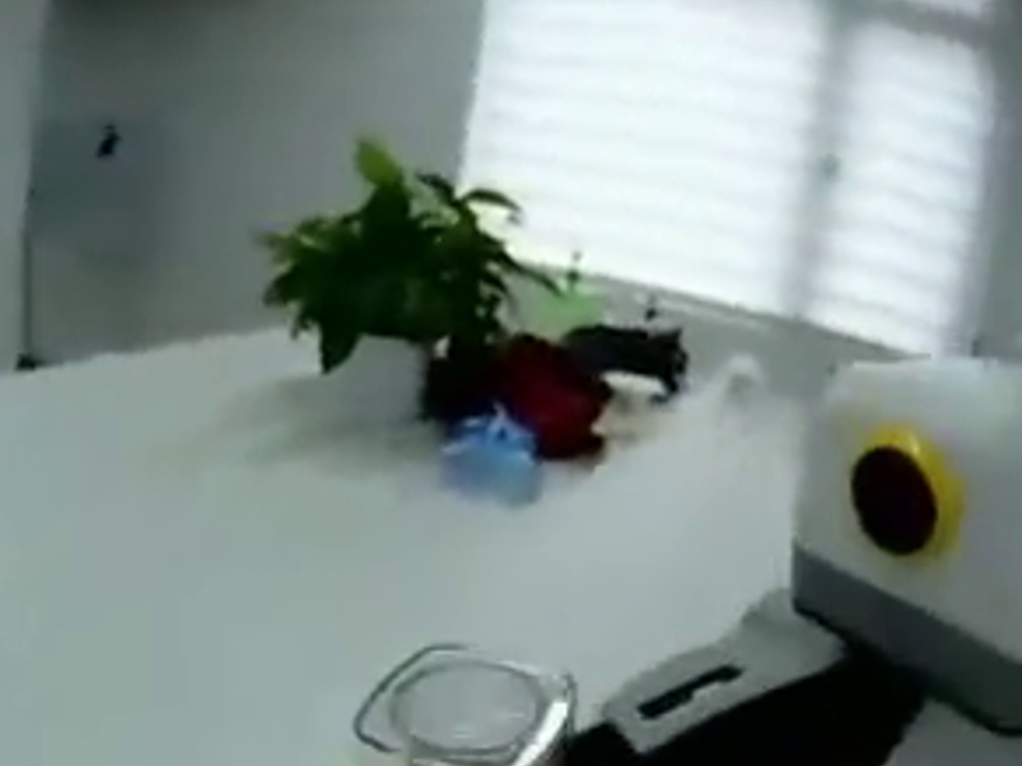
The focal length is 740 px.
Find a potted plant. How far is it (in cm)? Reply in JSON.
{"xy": [397, 281], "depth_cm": 89.7}
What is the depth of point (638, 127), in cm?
204.3
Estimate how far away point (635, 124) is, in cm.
204.4
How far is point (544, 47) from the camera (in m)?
2.07
